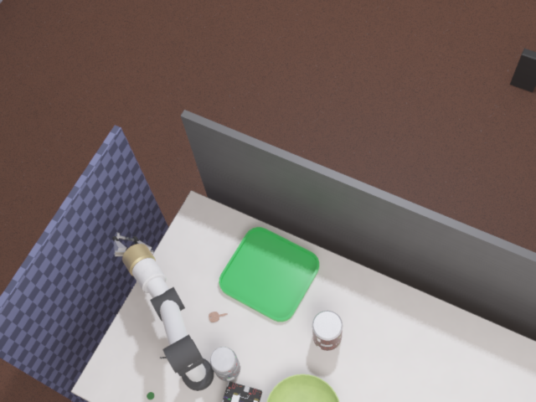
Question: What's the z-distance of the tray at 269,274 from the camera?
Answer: About 6.5 feet.

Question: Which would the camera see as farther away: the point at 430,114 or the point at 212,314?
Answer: The point at 430,114.

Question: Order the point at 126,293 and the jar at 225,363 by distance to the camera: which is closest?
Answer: It's the jar at 225,363.

